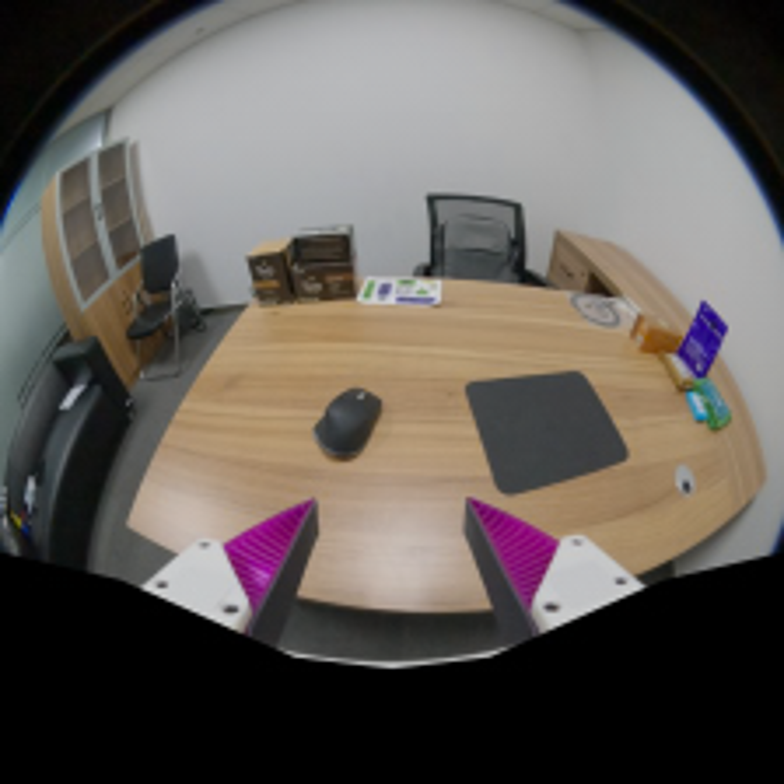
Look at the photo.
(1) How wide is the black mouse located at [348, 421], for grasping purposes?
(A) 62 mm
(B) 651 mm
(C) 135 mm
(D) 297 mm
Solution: (A)
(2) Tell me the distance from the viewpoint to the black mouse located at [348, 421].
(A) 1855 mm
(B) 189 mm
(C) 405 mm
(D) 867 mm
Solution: (C)
